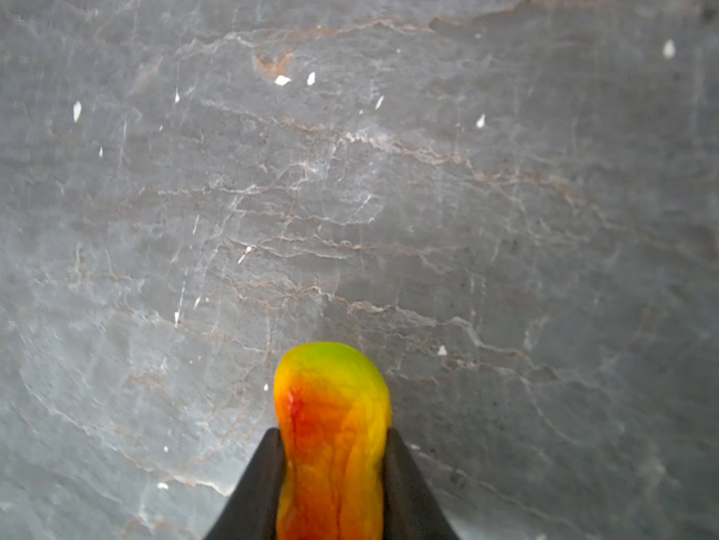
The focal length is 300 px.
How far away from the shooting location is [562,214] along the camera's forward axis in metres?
0.105

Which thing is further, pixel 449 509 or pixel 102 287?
pixel 102 287

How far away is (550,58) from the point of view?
109 millimetres

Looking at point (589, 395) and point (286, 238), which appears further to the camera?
point (286, 238)

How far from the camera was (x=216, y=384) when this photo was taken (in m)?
0.123

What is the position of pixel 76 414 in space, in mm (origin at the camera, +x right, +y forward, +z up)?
(-138, 137, -66)

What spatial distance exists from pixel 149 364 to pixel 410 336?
0.116 m

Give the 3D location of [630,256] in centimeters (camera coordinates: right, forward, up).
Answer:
(8.2, 10.0, 0.4)

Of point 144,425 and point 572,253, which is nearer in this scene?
point 572,253

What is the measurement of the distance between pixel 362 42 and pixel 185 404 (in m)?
0.160

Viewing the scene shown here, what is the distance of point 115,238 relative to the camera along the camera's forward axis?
0.141m

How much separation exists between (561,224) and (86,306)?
0.208 m

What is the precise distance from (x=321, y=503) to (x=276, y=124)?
0.127 metres

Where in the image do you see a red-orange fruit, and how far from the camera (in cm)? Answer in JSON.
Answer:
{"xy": [330, 393], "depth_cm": 8.3}

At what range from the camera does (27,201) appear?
15.7cm

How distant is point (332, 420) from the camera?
80 mm

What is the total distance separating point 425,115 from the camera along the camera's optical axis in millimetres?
116

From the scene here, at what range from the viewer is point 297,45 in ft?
0.424
